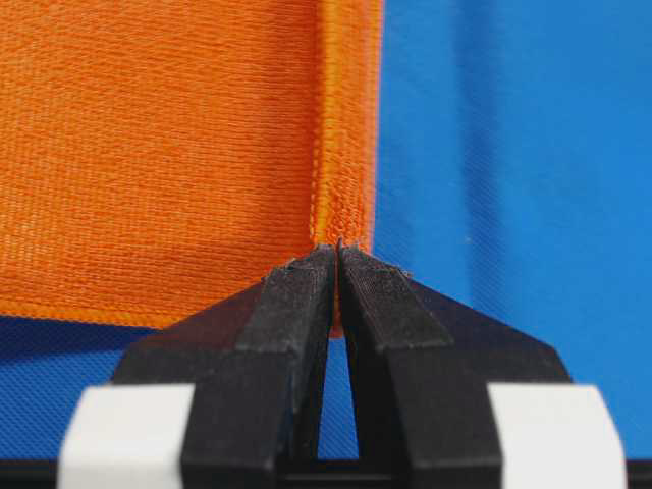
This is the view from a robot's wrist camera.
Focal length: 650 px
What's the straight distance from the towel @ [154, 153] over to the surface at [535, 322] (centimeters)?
13.0 centimetres
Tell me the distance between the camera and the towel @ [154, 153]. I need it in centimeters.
19.5 centimetres
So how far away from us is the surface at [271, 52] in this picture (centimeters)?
20.4 centimetres
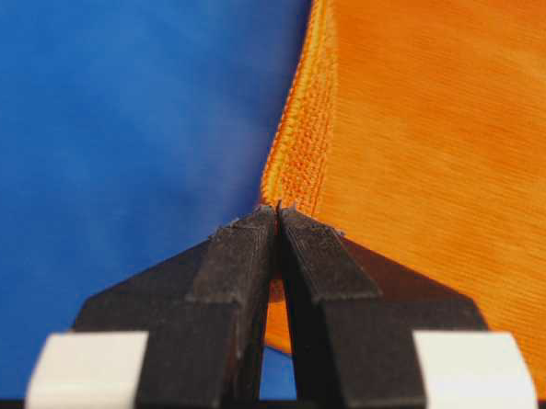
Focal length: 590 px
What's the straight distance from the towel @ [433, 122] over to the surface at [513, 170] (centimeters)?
3.4 centimetres
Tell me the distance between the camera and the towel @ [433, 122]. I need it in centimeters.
22.2 centimetres
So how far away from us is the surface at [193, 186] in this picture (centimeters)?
22.9 centimetres
